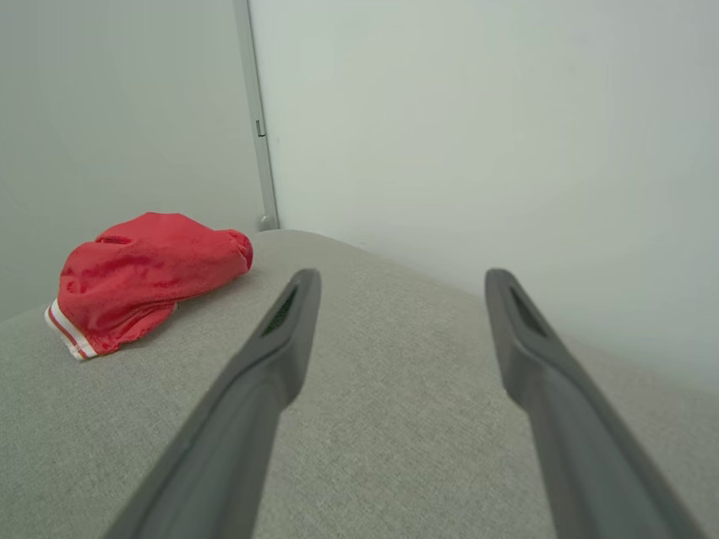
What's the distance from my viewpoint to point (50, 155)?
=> 700 mm
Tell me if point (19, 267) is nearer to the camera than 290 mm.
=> no
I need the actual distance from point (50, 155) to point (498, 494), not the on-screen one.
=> 813 mm
